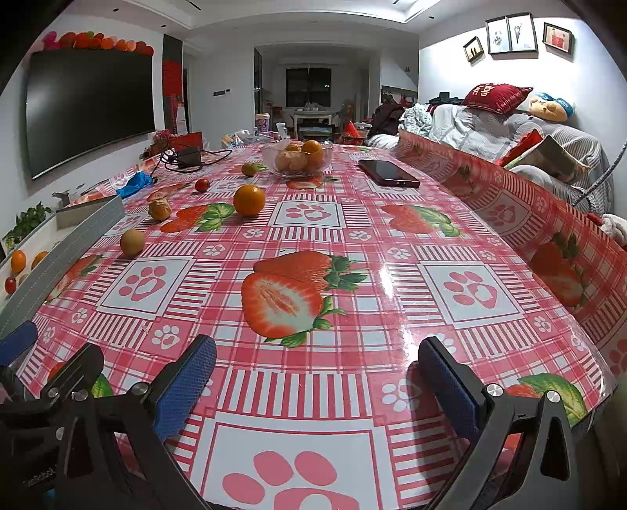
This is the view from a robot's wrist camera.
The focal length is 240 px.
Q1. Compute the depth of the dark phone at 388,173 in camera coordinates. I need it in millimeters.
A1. That's 383 millimeters.

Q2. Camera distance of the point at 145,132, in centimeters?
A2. Its depth is about 193.7 centimeters.

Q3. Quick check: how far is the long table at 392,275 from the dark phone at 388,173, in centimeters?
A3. roughly 28.4 centimeters

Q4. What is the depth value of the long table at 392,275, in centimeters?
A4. I'd estimate 16.7 centimeters.

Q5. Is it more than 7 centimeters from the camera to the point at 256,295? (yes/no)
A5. yes

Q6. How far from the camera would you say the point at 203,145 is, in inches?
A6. It's about 101.9 inches away.

